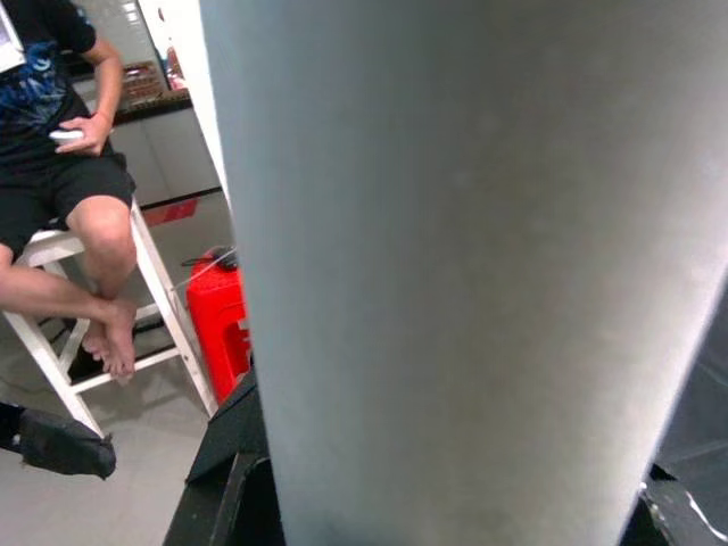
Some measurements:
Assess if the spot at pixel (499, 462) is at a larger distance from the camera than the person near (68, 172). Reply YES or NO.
NO.
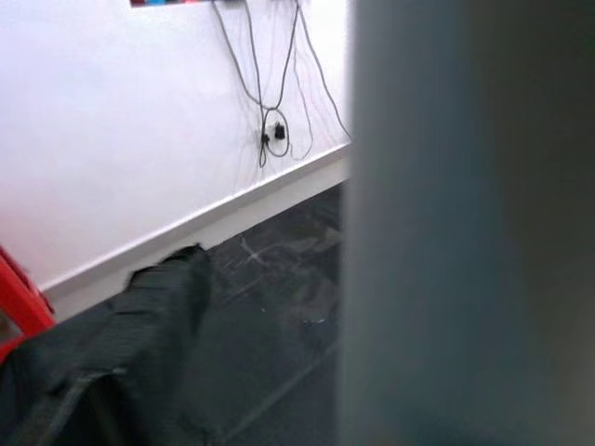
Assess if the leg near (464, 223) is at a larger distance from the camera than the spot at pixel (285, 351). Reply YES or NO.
NO.
